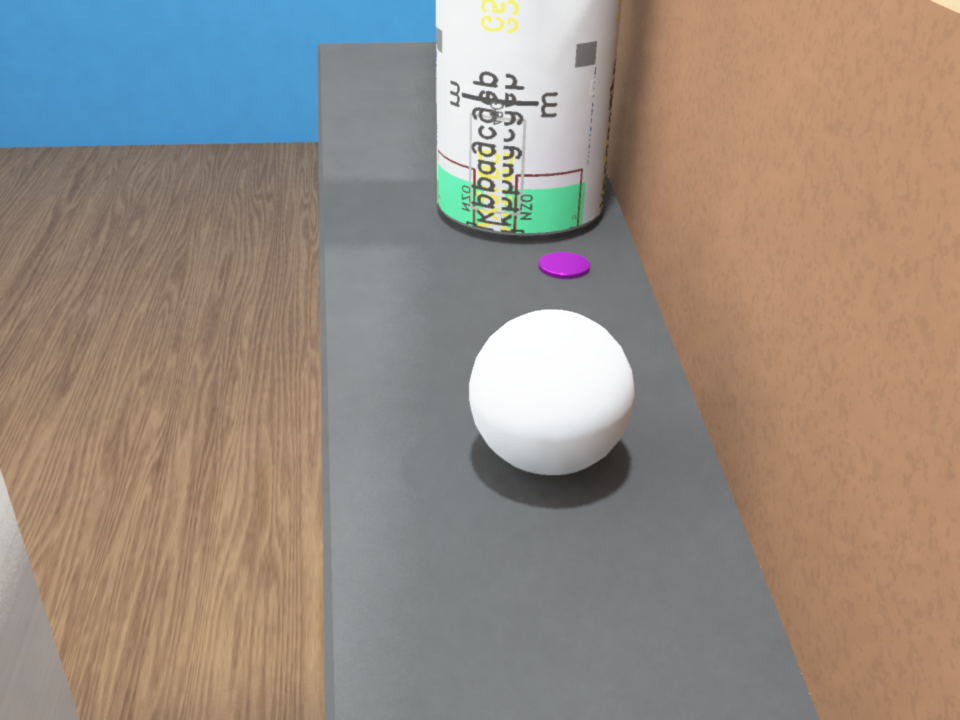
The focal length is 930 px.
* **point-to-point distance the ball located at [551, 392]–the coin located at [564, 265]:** 130 mm
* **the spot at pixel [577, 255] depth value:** 336 mm
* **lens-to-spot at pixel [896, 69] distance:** 142 mm
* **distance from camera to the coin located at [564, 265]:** 328 mm
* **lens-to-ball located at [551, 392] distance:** 206 mm
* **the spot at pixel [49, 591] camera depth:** 1425 mm
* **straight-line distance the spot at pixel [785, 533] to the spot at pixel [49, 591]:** 1466 mm
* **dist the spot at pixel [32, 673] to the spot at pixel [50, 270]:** 1780 mm
